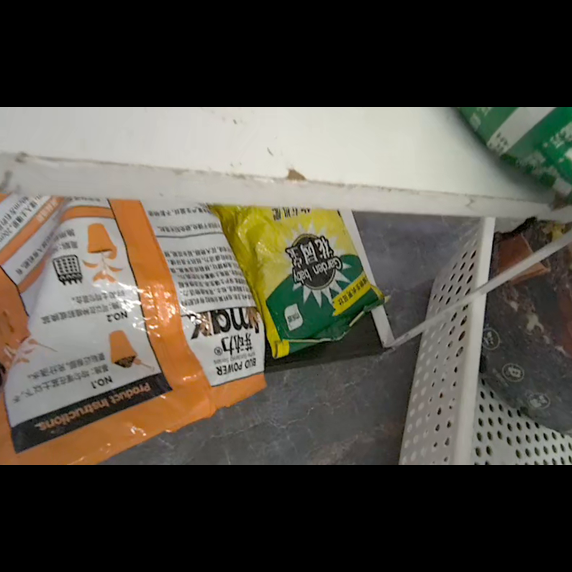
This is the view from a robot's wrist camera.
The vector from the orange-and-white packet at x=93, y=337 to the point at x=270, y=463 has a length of 13.4 centimeters.
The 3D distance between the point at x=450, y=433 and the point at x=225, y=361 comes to 13.1 centimeters.
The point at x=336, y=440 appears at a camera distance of 30.4 centimeters.
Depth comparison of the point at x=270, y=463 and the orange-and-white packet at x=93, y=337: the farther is the point at x=270, y=463.
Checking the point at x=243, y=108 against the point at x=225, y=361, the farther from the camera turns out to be the point at x=225, y=361.
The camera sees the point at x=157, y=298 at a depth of 21.1 centimeters.
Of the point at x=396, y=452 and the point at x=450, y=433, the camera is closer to the point at x=450, y=433.
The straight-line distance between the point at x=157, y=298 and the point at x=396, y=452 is 19.9 centimeters.
